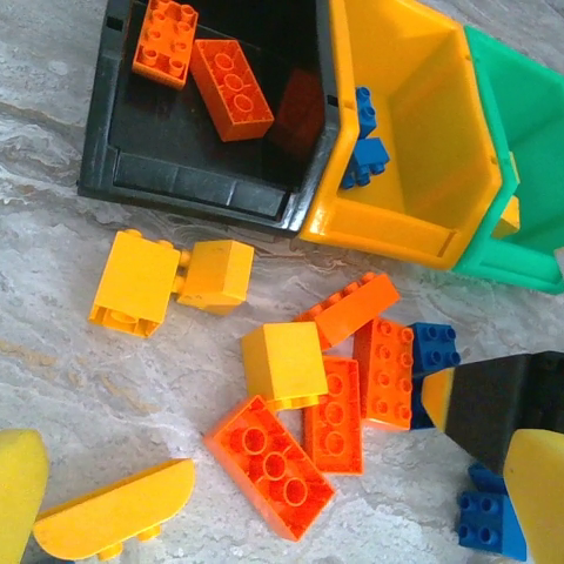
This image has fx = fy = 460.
What move do the gripper fingers need, in their own frame, to reach the green bin at (x=530, y=111) in mm? No need to be exact. Just the number. Count right and up and forward as positive.
Answer:
[+222, +35, +356]
Figure out the distance from the fingertips to the yellow bin at (x=434, y=106). Use mm. No need to be exact. Just the number.
Answer:
323
How far is the fingertip position from the yellow lego at (x=284, y=373) in mm? No need to be exact. Just the number.
Answer:
139
How far are you from the blue lego at (x=434, y=346)? Measure from the fingertips. Use mm. No need to be exact. Just the number.
Answer:
232
